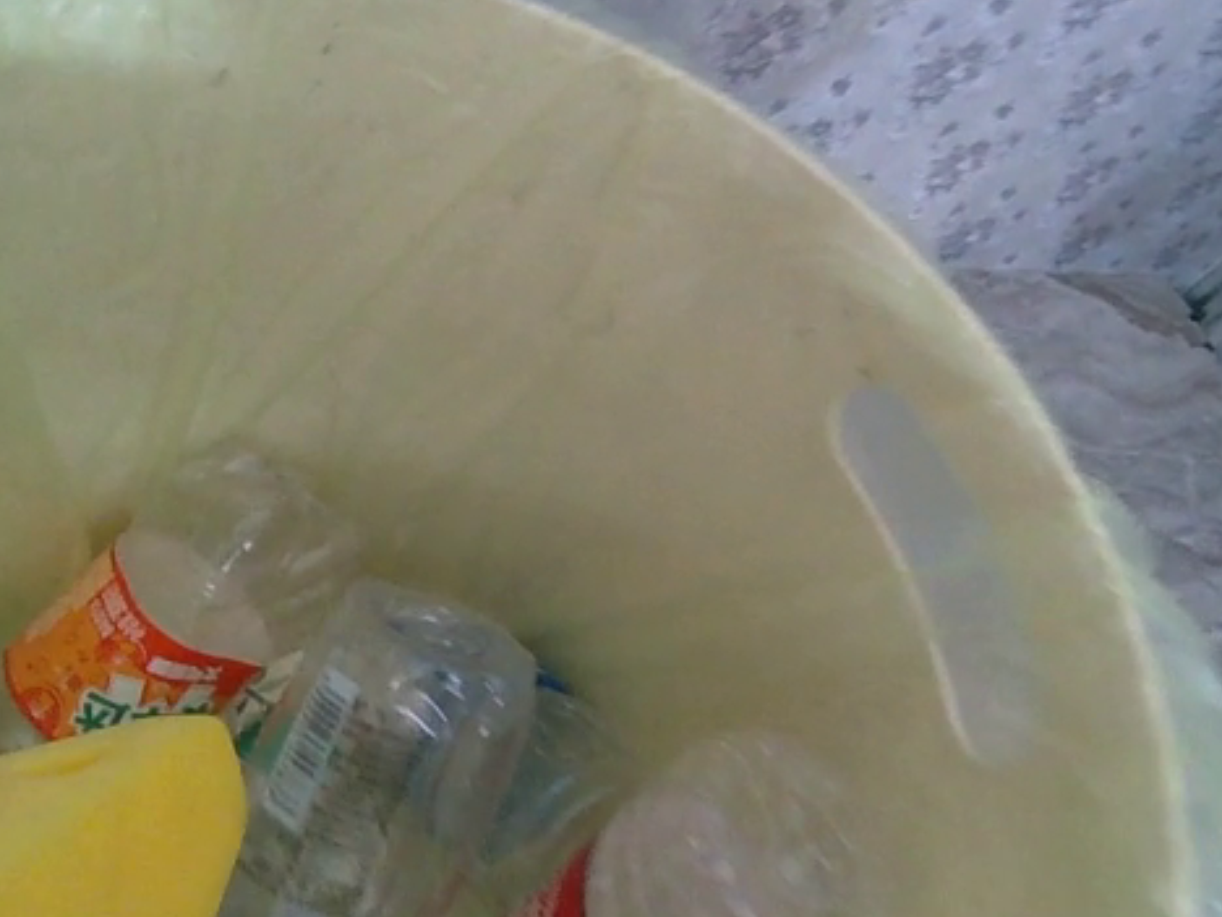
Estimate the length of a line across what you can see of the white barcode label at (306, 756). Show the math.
Physical size ≈ 3.2 cm
Endpoints: (278, 819), (343, 674)
Size in the image = √((343 − 278)² + (819 − 674)²) = 159 px
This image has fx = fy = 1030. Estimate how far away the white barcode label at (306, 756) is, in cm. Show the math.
Distance from the camera = focal length × physical size / size in the image = 1030 × 3.2 / 159 = 20.7 cm
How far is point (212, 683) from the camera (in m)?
0.286
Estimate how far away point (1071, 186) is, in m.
0.681
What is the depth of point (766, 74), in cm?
50.3
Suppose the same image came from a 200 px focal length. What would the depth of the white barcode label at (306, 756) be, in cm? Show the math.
Distance from the camera = focal length × physical size / size in the image = 200 × 3.2 / 159 = 4.0 cm
